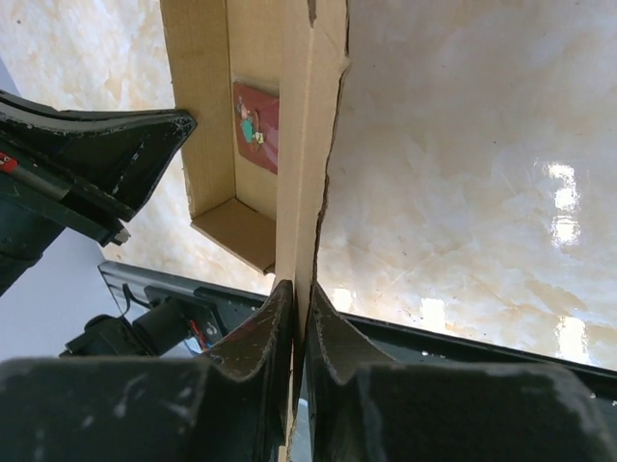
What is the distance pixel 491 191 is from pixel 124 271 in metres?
0.61

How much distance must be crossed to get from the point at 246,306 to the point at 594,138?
353 millimetres

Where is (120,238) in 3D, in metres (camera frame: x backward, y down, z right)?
(-0.244, 0.003, -0.122)

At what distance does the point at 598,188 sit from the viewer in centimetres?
17.0

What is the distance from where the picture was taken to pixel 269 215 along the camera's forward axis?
0.32m

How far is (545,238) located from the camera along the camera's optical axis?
7.65 inches

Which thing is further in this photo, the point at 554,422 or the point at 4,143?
the point at 4,143

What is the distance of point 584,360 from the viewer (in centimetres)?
21.0

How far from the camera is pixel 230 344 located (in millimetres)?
83

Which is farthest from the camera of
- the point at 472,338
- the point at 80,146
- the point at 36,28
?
the point at 36,28

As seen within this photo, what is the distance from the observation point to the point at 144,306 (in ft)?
1.97

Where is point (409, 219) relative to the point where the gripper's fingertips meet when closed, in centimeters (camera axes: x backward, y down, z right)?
(-9.3, -2.9, 6.8)

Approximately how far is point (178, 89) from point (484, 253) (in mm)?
225

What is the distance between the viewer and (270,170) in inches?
11.61

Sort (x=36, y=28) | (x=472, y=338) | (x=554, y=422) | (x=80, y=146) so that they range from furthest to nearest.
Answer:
(x=36, y=28) > (x=472, y=338) > (x=80, y=146) > (x=554, y=422)

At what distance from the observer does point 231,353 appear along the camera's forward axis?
0.08 metres

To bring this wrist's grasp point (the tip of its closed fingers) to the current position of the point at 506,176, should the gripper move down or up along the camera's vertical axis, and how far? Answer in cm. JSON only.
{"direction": "up", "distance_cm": 5.0}

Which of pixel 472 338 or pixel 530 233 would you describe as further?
pixel 472 338

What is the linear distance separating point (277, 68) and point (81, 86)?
33.3 centimetres

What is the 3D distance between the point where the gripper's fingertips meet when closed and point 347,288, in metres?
0.17

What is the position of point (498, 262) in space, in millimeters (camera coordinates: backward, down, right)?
(-217, 16, 110)

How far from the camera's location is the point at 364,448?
34mm

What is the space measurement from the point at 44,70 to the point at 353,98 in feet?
1.61

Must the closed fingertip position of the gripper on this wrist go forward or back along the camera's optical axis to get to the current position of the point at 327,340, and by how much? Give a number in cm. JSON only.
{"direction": "back", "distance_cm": 6.3}

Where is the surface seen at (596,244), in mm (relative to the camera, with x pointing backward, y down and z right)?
(-181, 5, 139)

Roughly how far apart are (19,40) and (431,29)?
58.2 cm

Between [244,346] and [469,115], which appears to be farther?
[469,115]
